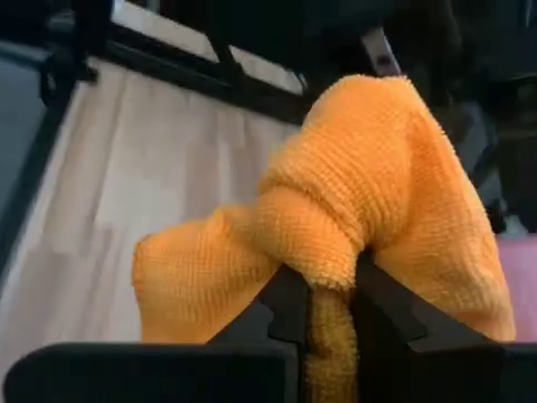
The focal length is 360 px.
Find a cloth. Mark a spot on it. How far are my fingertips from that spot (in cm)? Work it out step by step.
Where the fingertips would meet: at (322, 265), depth ≈ 10.9 cm
Cloth: at (329, 269), depth ≈ 8.5 cm
Forward = object depth − fingertip depth = 8.5 − 10.9 = -2.4 cm
Right of the fingertips ≈ -0.1 cm
Down from the fingertips ≈ -0.3 cm
Distance = √(forward² + right² + down²) = √((-2.4)² + (-0.1)² + (-0.3)²) = 2.4 cm
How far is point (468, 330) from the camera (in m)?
0.062
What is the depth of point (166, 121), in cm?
49.6
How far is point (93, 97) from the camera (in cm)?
45.7
